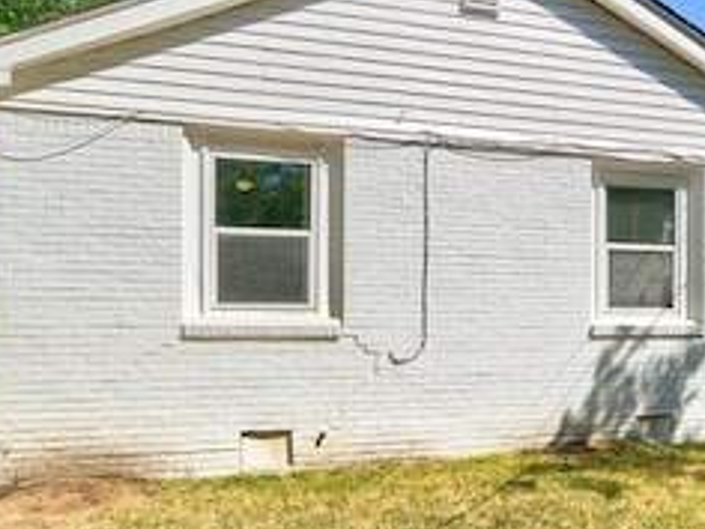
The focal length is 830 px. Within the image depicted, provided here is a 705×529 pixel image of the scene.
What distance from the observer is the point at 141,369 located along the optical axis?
6.81 metres

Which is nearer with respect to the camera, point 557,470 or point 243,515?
point 243,515

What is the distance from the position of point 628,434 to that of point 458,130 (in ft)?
11.1

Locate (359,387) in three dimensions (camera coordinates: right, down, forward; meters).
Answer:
(0.10, 1.08, 7.20)

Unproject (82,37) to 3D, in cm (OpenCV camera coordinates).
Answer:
(-200, -171, 668)

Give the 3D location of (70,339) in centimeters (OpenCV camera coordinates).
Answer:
(-213, 59, 667)

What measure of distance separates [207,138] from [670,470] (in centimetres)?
475

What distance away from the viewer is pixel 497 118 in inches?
299

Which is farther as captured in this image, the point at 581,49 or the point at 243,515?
the point at 581,49

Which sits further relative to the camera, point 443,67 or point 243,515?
point 443,67

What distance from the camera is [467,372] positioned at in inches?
293

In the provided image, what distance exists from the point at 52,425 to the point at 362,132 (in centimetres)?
344

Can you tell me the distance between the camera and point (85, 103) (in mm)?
6773

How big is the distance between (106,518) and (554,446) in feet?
13.2

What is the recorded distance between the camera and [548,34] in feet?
25.6

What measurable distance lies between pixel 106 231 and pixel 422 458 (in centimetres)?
326

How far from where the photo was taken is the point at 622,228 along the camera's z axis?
8014mm

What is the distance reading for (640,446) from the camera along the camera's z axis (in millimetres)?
7615

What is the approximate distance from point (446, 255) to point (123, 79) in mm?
3019

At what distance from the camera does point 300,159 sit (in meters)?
7.31

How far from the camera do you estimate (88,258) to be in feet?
22.0
